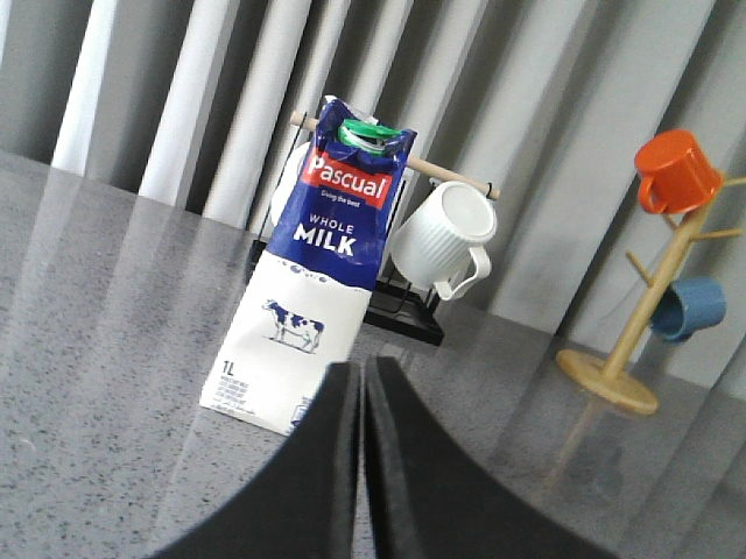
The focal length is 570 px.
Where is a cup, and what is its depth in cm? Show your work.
Location: (441, 239)
Edge pixels: (412, 284), (489, 201)
Apparent span = √((489 − 412)² + (284 − 201)²) = 113 px
True span ≈ 11.9 cm
Distance from the camera = focal length × true span ÷ apparent span = 570 × 11.9 ÷ 113 = 60.0 cm
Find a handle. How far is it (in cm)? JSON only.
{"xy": [483, 267], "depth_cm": 55.9}
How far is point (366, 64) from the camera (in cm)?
73.1
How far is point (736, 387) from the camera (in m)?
0.899
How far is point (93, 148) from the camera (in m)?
0.691
